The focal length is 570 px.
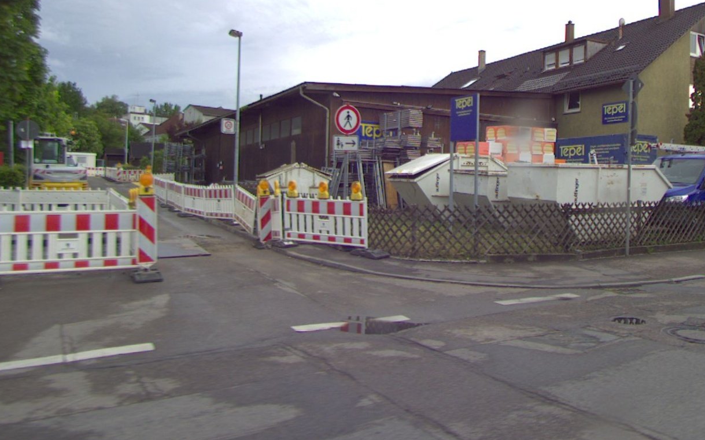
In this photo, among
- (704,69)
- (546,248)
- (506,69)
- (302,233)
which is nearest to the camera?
(546,248)

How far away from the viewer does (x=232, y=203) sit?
1681 cm

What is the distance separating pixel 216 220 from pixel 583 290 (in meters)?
11.6

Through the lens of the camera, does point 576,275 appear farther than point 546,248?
No

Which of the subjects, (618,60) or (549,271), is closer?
(549,271)

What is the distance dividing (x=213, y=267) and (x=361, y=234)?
10.00 feet

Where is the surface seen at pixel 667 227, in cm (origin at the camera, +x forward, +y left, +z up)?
(1299, -748, -19)

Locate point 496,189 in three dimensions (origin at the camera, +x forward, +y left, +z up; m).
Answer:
(14.79, -3.82, 0.78)

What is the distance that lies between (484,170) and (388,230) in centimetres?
317

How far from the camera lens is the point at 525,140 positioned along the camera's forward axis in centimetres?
2071

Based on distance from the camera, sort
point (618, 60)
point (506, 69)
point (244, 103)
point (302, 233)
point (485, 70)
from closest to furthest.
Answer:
point (302, 233) < point (618, 60) < point (244, 103) < point (506, 69) < point (485, 70)

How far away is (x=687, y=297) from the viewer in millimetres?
7463

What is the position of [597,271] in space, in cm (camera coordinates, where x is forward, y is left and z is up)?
(975, -429, -87)

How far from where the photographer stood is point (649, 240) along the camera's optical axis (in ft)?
40.9

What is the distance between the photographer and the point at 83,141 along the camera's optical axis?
77.9 m

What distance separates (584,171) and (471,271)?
486cm

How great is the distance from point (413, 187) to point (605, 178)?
224 inches

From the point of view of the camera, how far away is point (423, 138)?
76.1ft

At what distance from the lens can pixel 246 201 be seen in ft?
50.6

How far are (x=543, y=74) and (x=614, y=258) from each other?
24007mm

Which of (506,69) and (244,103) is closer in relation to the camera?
(244,103)

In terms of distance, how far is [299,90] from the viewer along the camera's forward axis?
77.4 feet

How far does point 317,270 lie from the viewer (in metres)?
9.98
